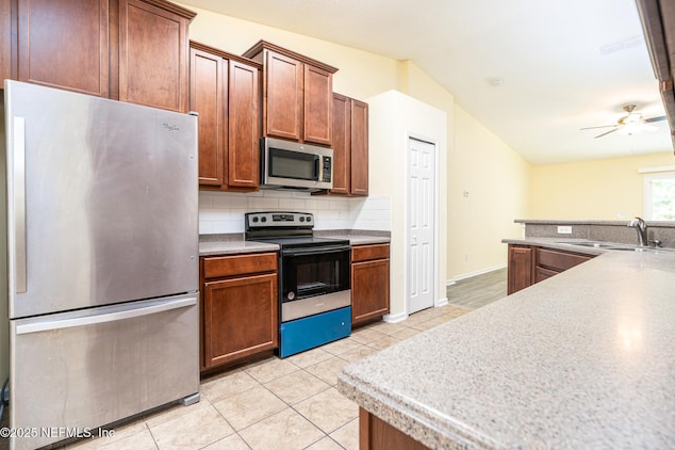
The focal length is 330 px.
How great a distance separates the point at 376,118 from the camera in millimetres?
3754

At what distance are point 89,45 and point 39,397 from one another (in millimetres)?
1879

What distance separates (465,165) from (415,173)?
2688 millimetres

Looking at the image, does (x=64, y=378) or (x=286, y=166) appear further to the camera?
(x=286, y=166)

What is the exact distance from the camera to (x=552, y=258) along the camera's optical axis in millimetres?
2665

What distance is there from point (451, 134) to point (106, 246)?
5.14 m

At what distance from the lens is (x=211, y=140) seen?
2.51m

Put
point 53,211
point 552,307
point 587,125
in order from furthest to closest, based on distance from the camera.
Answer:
point 587,125, point 53,211, point 552,307

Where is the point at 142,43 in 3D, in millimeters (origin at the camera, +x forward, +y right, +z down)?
(2088, -1224, -1138)

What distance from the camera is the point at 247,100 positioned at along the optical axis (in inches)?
106

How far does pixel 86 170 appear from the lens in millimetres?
1658

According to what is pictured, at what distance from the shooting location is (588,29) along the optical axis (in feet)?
11.4

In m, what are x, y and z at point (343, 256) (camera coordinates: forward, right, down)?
(3.11, 0.06, 0.29)

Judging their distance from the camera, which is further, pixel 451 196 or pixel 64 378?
pixel 451 196

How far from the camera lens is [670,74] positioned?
0.62 m

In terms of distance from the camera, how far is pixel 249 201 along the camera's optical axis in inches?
122

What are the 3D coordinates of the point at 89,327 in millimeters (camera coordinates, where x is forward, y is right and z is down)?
(1664, -1238, 514)

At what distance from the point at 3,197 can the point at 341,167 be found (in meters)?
2.57

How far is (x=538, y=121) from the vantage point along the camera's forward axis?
6173 millimetres

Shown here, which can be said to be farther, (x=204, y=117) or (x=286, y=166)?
(x=286, y=166)

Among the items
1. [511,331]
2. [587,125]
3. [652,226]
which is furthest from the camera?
[587,125]

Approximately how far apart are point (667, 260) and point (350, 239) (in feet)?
7.60

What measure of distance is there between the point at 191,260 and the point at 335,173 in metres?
1.84
